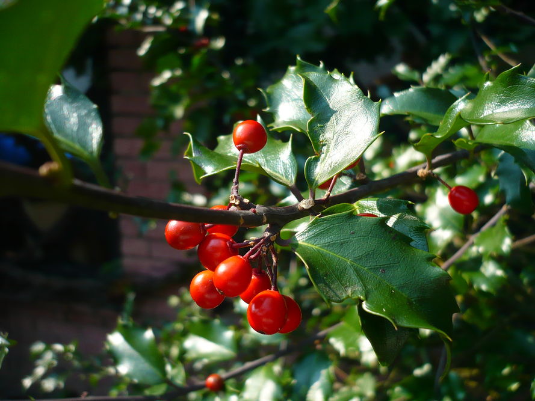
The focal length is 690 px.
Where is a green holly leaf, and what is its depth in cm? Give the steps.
Position in the image: (375, 270)
Edge pixels: (302, 231), (452, 312)
Span in pixels = √((452 − 302)² + (312 − 231)²) = 170 px
Real span ≈ 3.6 cm
Distance from the camera = focal length × real span ÷ span in pixels = 690 × 3.6 ÷ 170 = 14.6 cm
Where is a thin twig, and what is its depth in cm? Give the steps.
Position in the image: (473, 237)
Edge pixels: (443, 269), (508, 206)
Span in pixels = √((508 − 443)² + (269 − 206)²) = 91 px
Real span ≈ 3.0 cm
Distance from the camera = focal length × real span ÷ span in pixels = 690 × 3.0 ÷ 91 = 22.7 cm
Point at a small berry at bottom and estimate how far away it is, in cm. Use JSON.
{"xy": [267, 312], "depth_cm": 15.0}
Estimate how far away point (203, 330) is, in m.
0.265
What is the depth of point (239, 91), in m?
0.316
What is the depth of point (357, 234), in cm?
14.7
